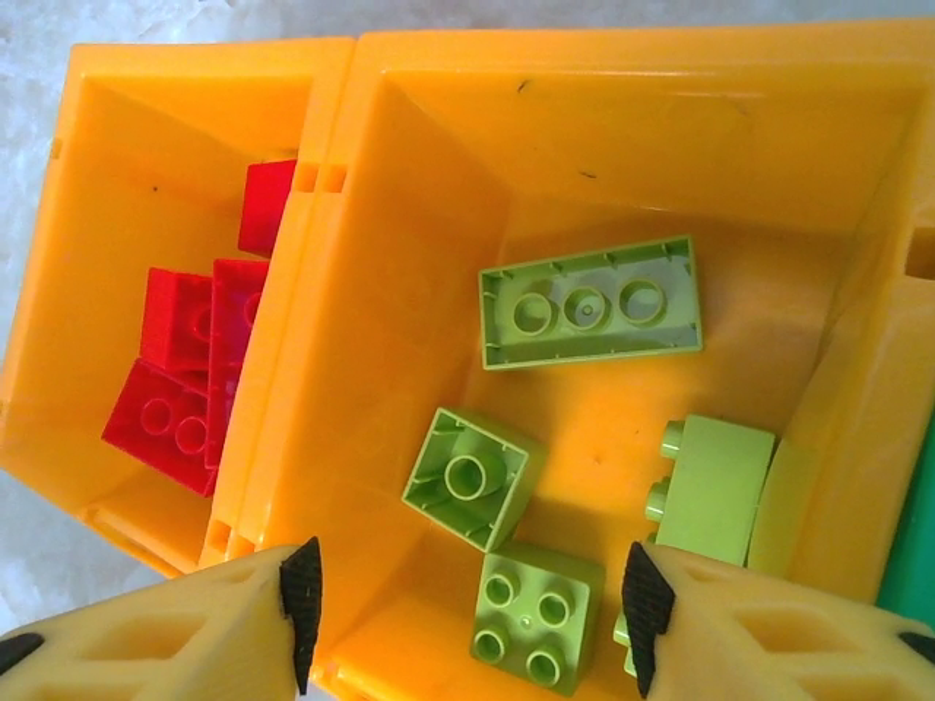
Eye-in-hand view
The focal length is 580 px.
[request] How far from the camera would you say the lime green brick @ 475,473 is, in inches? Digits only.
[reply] 6.9
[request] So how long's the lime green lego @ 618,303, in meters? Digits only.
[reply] 0.062
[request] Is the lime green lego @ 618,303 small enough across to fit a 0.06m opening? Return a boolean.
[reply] true
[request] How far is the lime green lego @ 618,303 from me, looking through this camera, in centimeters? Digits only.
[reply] 16.2
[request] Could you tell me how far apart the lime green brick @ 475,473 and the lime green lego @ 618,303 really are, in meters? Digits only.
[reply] 0.066
